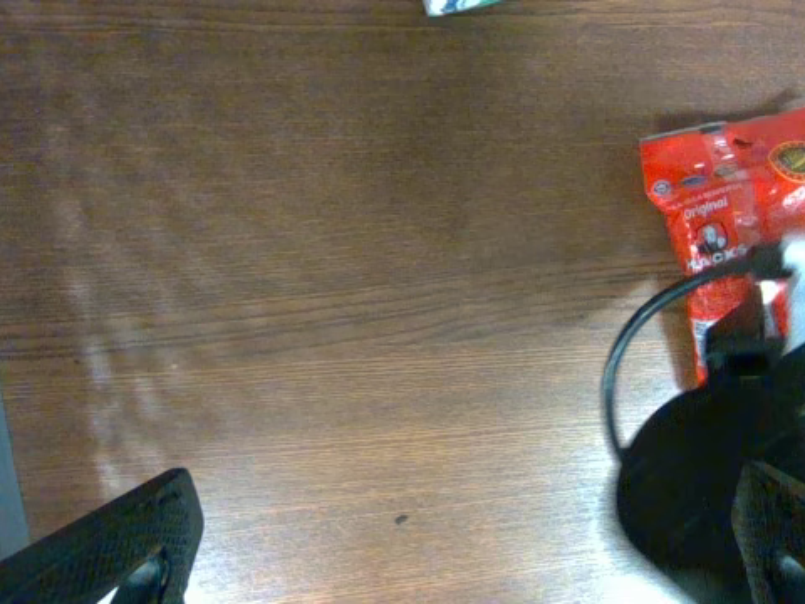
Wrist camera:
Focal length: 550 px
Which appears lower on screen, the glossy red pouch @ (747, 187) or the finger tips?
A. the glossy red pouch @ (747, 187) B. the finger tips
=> B
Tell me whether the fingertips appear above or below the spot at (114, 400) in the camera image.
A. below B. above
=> A
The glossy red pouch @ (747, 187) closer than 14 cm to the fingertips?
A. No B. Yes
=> A
